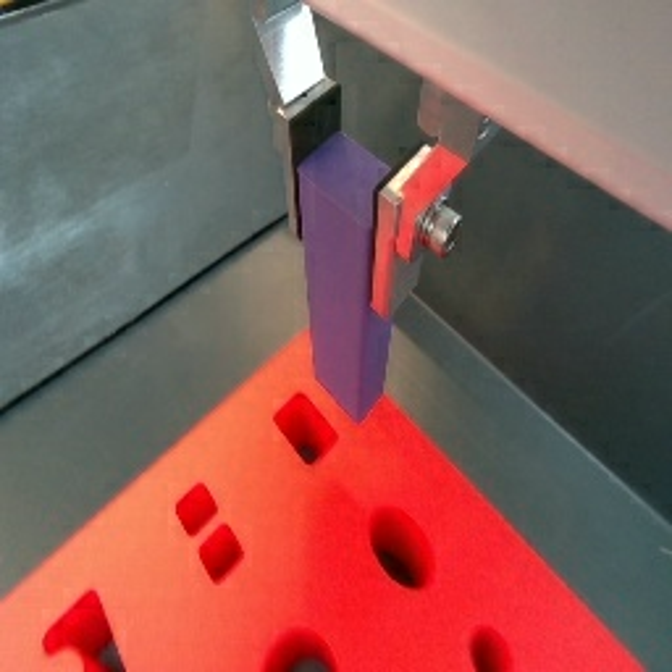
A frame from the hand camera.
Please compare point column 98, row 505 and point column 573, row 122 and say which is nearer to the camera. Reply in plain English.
Point column 573, row 122 is in front.
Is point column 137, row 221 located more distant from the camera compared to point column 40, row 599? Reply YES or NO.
YES
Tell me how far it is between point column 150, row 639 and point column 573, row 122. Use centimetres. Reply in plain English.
Roughly 22.0 centimeters.
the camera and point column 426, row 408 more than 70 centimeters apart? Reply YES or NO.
NO
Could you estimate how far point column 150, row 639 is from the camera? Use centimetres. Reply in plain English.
It's roughly 19.1 centimeters from the lens.
